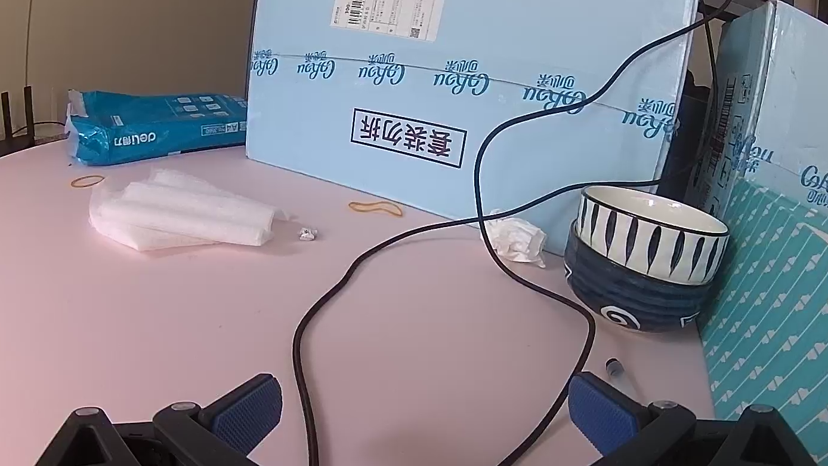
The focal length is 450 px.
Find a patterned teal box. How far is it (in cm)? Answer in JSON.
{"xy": [802, 330], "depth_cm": 13.5}
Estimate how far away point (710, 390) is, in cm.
22.1
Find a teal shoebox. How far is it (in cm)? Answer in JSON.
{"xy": [394, 47], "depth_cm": 37.5}
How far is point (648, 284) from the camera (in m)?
0.24
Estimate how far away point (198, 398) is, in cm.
16.7
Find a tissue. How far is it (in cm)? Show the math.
Position in the image: (516, 241)
Edge pixels: (487, 233), (544, 245)
Size in the image = √((544 − 487)² + (245 − 233)²) = 58 px
True size ≈ 4.4 cm
Distance = focal length × true size / size in the image = 450 × 4.4 / 58 = 34.1 cm
